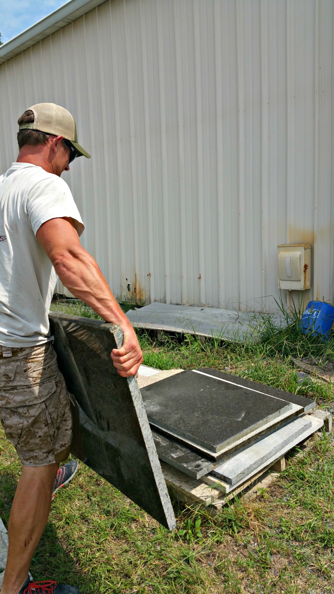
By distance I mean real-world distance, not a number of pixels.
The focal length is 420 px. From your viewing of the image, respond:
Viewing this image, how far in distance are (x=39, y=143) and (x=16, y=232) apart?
1.68 ft

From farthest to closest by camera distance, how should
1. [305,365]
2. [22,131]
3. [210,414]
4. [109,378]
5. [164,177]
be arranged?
1. [164,177]
2. [305,365]
3. [210,414]
4. [22,131]
5. [109,378]

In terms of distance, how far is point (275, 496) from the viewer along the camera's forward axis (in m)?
2.35

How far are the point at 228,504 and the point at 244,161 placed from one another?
391 centimetres

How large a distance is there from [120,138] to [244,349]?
396 centimetres

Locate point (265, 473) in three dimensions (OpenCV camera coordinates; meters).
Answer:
(0.58, 1.04, 2.47)

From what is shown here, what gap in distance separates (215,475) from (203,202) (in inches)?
153

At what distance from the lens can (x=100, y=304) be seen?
5.38 feet

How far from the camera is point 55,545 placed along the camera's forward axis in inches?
86.1

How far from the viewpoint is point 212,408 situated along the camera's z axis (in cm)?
259

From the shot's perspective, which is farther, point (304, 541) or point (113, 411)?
point (304, 541)

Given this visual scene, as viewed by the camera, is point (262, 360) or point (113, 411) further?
point (262, 360)

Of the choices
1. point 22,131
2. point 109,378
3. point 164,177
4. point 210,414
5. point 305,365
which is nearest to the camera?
point 109,378

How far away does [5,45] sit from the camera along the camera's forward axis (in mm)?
7281

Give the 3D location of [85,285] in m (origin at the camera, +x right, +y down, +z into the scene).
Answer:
(-0.32, -0.05, 1.64)

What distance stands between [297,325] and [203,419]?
206cm

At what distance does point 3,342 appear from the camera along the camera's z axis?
180cm

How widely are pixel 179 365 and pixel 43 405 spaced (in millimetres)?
2269

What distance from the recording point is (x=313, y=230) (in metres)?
4.51

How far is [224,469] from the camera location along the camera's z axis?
2.17 m

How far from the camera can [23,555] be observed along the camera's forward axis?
1.73m

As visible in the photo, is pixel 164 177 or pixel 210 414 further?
pixel 164 177

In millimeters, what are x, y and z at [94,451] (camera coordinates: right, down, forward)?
(-348, 738, 2020)
